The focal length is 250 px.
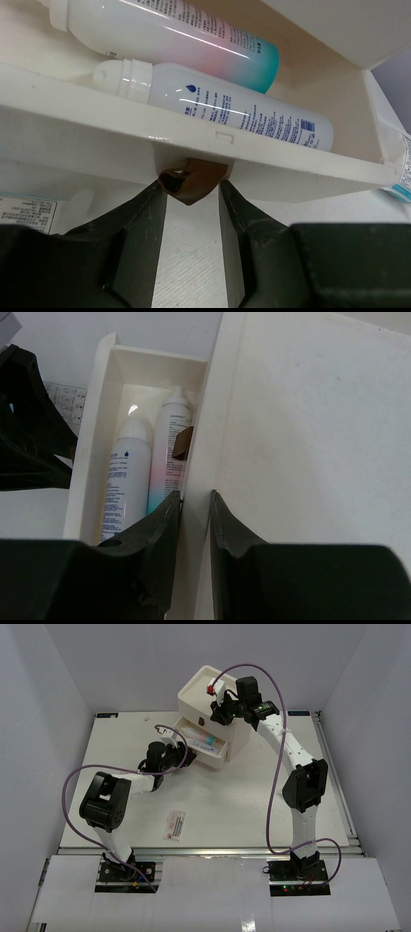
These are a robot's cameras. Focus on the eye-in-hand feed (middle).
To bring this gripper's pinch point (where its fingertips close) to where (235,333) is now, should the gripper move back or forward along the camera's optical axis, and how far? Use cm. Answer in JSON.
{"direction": "forward", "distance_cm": 1.9}

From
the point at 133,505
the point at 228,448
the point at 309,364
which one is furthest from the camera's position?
the point at 133,505

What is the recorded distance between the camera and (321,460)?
0.168 metres

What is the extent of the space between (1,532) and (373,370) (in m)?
0.455

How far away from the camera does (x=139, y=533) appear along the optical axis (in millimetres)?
84

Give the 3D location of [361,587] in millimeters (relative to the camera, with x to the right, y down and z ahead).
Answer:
(19, 15, 31)

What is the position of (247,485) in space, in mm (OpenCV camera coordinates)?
(26, 9, 158)

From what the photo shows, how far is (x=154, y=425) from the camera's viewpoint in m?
0.306

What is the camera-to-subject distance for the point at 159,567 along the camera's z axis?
8.0cm

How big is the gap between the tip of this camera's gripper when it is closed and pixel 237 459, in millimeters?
36

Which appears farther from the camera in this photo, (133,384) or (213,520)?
(133,384)

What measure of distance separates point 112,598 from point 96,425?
228 millimetres

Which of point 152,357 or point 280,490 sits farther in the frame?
point 152,357

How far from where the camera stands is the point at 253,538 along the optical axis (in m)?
0.081

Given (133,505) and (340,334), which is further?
(133,505)

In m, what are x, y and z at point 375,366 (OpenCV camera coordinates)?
(0.130, -0.079, 0.189)

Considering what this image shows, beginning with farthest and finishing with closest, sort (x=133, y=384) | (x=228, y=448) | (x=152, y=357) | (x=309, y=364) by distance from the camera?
1. (x=133, y=384)
2. (x=152, y=357)
3. (x=309, y=364)
4. (x=228, y=448)

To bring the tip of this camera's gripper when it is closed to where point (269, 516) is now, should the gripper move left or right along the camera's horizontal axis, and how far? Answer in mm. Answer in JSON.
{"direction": "right", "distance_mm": 46}

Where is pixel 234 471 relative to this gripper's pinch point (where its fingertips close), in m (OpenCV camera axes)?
(0.024, -0.016, 0.009)

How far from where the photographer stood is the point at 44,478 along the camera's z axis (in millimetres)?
238

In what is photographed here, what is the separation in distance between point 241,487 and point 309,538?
0.056 meters

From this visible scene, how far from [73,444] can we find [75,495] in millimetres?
65

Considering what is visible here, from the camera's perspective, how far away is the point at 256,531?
0.514 feet

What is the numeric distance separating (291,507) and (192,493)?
0.220 ft

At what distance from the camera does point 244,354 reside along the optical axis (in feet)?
0.570

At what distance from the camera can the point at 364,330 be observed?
0.635ft

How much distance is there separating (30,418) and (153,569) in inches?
9.32
